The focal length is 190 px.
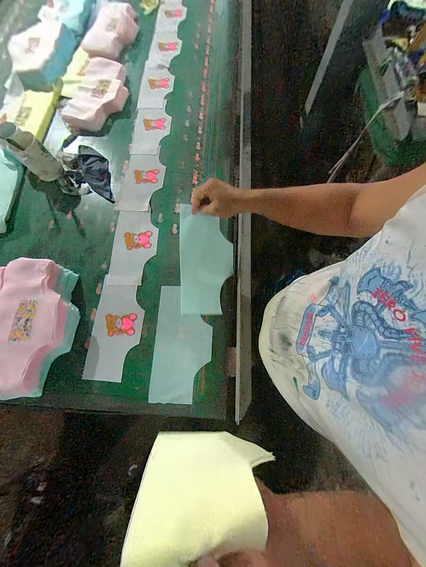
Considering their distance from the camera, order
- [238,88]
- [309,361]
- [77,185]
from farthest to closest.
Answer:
[238,88]
[77,185]
[309,361]

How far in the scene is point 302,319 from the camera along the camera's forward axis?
1.010 ft

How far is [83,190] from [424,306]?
0.866 metres

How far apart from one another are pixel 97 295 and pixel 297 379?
1.801ft

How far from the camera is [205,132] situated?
2.409ft

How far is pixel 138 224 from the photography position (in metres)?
0.615

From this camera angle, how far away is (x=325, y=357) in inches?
10.00

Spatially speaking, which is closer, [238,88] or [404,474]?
[404,474]

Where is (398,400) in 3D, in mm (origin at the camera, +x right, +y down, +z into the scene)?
(173, 109, 176)

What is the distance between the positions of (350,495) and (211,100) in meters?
1.226

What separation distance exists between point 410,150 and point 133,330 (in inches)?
46.97

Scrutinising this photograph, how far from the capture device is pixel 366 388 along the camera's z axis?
0.201 m

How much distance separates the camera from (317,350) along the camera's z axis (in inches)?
10.58

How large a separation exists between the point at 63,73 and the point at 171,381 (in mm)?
1328

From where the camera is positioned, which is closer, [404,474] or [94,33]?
[404,474]

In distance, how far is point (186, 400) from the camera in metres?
0.472

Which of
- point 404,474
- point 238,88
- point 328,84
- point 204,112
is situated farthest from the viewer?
point 328,84

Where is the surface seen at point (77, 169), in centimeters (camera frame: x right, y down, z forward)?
(-47.1, -39.9, 66.0)

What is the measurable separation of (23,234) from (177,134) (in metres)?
0.639

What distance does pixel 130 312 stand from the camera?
537 mm

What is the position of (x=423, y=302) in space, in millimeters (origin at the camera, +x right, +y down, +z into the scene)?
(192, 18, 173)

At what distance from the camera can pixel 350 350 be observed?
0.240 m

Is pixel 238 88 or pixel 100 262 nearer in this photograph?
pixel 100 262
